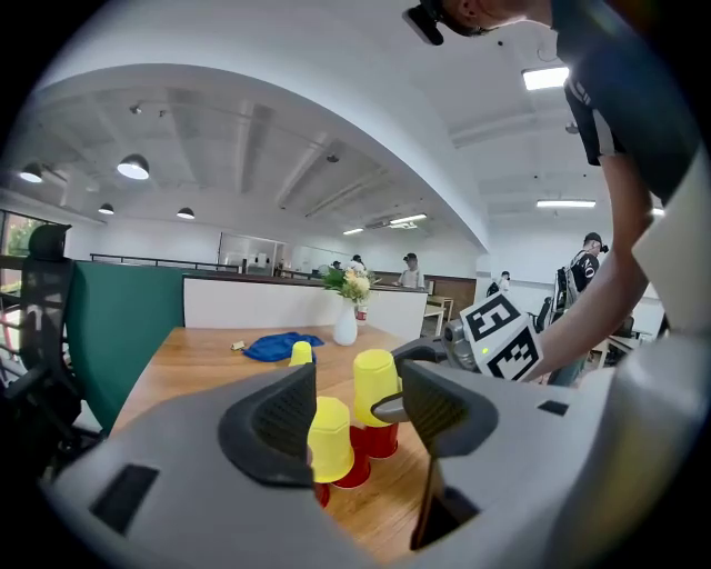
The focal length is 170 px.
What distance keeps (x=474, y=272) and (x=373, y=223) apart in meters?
3.292

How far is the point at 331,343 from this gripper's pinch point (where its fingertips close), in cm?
61.1

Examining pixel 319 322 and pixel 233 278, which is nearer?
pixel 233 278

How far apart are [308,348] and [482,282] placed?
4.707 metres

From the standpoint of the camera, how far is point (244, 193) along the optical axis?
4.222m

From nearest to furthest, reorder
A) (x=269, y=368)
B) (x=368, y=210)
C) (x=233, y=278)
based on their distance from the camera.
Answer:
(x=269, y=368) < (x=233, y=278) < (x=368, y=210)

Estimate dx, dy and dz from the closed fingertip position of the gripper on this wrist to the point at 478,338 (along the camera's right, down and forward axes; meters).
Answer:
(0.113, 0.001, 0.030)

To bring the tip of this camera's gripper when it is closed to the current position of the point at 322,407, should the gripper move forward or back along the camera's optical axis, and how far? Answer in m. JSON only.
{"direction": "forward", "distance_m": 0.031}

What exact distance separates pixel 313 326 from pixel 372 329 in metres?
0.339

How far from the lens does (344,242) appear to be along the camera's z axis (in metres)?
5.730

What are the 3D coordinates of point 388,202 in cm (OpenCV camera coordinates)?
(89.1, -222.5, 431.2)

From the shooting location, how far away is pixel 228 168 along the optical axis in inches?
116.54

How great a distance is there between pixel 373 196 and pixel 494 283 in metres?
3.789

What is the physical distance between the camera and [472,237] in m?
2.750

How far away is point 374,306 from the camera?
44.84 inches

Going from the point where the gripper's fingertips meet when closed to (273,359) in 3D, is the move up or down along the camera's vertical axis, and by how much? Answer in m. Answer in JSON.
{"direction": "down", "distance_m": 0.181}

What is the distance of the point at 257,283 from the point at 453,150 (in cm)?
315.6

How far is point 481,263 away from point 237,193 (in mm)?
7188

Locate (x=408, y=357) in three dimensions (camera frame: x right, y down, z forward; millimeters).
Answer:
(76, 107, 224)

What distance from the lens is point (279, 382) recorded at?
0.248ft

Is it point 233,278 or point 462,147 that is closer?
point 233,278

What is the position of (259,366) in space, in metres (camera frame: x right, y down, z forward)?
(-0.280, 0.241, 0.417)

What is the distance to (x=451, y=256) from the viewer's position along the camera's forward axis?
434.1 centimetres

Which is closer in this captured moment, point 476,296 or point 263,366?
point 263,366

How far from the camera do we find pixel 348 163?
304.5 centimetres

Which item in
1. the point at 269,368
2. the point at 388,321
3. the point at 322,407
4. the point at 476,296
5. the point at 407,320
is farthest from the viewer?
the point at 476,296

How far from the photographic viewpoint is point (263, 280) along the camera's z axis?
69.5 cm
